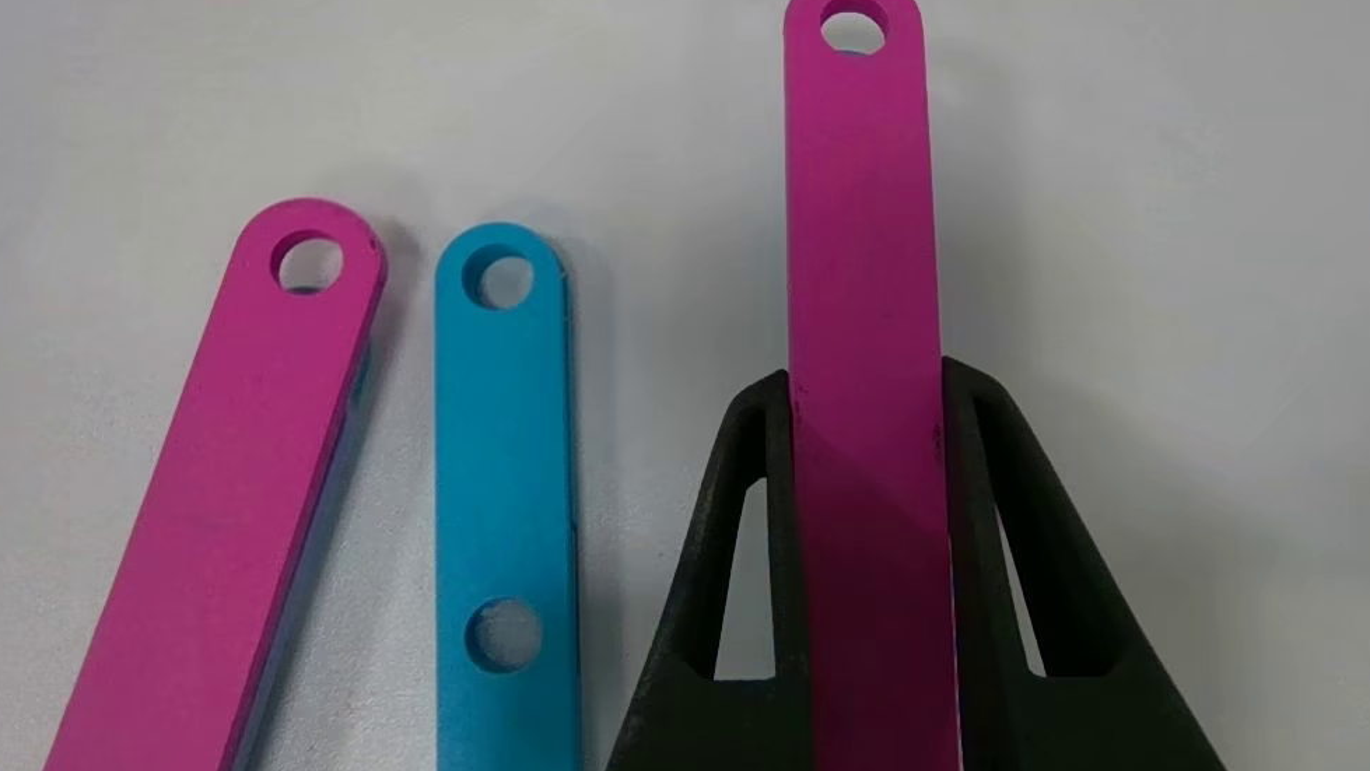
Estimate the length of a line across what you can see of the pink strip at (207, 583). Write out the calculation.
True size ≈ 2.1 cm
Edges: (127, 554), (280, 611)
Apparent size = √((280 - 127)² + (611 - 554)²) = 163 px
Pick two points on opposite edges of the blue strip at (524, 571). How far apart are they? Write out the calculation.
True size ≈ 1.9 cm
Edges: (437, 572), (574, 571)
Apparent size = √((574 - 437)² + (572 - 571)²) = 137 px
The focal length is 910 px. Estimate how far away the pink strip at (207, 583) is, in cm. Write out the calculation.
Depth = focal length × true size / apparent size = 910 × 2.1 / 163 = 11.7 cm
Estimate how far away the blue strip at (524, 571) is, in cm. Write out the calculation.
Depth = focal length × true size / apparent size = 910 × 1.9 / 137 = 12.6 cm
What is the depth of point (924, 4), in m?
0.16
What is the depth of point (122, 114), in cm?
14.0
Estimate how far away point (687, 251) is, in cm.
14.5
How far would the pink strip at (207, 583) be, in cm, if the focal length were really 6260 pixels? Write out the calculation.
Depth = focal length × true size / apparent size = 6260 × 2.1 / 163 = 80.7 cm
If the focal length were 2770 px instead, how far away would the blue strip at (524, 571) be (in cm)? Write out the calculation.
Depth = focal length × true size / apparent size = 2770 × 1.9 / 137 = 38.4 cm
